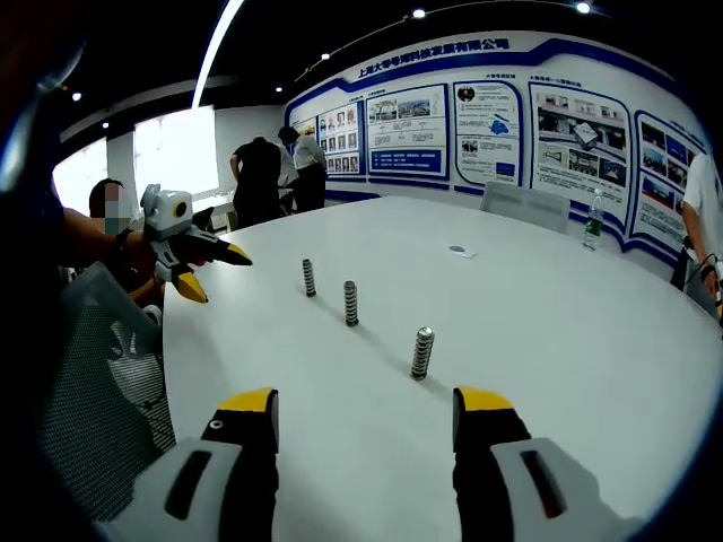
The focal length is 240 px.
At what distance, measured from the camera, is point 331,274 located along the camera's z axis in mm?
425

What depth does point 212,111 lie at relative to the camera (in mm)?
2908

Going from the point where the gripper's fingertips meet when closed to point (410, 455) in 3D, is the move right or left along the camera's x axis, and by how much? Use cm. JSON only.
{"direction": "right", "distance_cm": 3.0}

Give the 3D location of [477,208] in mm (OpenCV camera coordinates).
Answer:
(1090, -695, 2088)

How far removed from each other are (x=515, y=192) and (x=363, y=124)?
2553 mm

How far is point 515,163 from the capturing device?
1611 mm

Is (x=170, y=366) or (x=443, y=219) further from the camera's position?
(x=443, y=219)

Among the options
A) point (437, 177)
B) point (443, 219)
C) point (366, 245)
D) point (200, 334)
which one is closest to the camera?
point (200, 334)

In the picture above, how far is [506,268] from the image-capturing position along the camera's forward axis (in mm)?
435

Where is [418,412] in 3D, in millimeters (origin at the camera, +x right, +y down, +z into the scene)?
(45, 116, 180)

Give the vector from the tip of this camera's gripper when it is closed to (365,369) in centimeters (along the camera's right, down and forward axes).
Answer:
(-0.5, 3.0, 10.3)

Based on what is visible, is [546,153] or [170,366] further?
[546,153]

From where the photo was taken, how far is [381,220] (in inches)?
30.36

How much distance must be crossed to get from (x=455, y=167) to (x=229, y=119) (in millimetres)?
4164

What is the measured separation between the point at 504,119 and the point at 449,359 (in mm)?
2256

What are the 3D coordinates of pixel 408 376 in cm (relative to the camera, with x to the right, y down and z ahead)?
(4.1, 9.6, 21.9)

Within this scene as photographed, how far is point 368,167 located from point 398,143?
0.603 meters

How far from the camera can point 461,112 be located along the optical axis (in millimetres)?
1741

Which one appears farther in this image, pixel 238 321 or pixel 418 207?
pixel 418 207

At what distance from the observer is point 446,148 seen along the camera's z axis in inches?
80.49

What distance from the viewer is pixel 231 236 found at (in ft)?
2.338

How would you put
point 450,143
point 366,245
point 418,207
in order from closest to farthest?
1. point 366,245
2. point 418,207
3. point 450,143

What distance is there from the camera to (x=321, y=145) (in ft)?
11.347

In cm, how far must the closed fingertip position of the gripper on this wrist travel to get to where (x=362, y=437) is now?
7.5

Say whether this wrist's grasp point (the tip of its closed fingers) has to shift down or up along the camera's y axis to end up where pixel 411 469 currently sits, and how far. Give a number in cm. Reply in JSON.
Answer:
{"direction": "down", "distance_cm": 7.9}

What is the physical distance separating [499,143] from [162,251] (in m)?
2.348

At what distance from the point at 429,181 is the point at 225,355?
8.408ft
